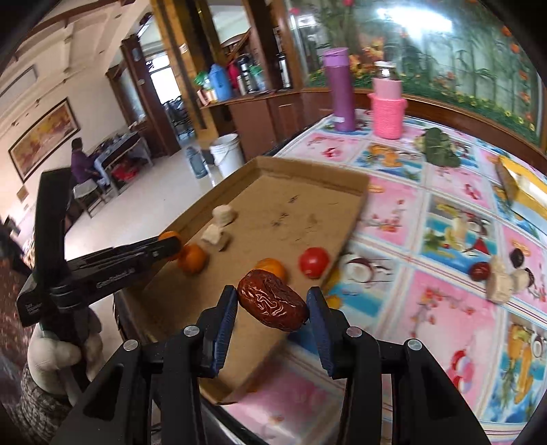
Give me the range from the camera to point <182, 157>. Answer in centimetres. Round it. 295 cm.
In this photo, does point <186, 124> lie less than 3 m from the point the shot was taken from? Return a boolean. False
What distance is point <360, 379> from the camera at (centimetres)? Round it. 5 cm.
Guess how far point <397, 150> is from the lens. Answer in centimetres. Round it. 36 cm.
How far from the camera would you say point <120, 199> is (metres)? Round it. 2.59 m.
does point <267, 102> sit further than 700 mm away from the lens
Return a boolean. True
